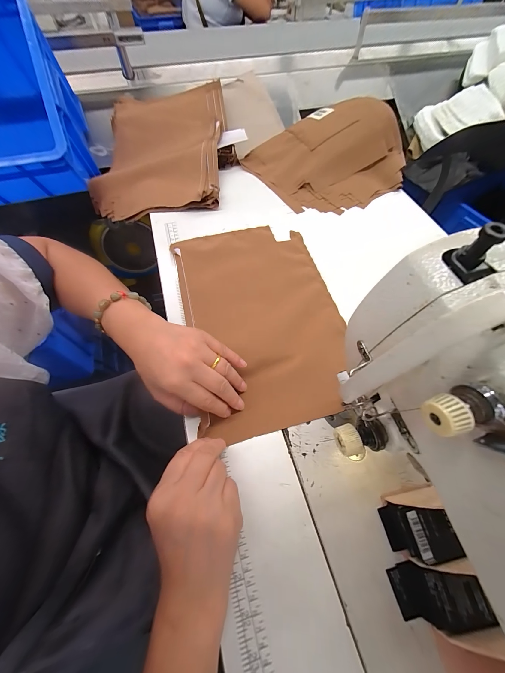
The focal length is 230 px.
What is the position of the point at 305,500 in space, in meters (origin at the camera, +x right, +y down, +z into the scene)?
(0.056, 0.175, 0.251)

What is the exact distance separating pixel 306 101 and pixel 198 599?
3.574ft

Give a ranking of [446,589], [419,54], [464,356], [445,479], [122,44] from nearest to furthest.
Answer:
[464,356] → [445,479] → [446,589] → [122,44] → [419,54]

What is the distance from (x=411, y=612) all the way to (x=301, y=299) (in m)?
0.348

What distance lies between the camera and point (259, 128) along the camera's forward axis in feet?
2.317

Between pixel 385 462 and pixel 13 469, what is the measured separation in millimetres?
379

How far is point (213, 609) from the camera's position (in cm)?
17.4

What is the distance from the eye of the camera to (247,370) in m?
0.313

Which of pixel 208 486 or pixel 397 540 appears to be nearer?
pixel 208 486

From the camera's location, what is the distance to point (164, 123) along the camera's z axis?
0.607 m

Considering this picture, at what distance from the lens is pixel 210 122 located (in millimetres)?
606

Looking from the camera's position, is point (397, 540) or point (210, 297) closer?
point (397, 540)

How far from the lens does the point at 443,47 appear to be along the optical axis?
0.793 metres

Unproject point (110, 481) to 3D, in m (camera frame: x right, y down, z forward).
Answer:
(-0.206, 0.211, 0.341)

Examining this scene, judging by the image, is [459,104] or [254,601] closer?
[254,601]

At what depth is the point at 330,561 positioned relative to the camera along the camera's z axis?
8.96 inches

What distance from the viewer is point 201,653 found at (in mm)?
165

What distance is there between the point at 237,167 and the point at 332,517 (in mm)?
661

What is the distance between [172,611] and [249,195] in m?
0.597

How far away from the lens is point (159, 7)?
1491 millimetres

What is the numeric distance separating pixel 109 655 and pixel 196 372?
476 millimetres

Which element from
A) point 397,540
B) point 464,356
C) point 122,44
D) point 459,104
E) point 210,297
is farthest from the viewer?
point 459,104

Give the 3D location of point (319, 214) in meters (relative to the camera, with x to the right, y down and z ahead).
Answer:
(0.136, -0.249, 0.478)
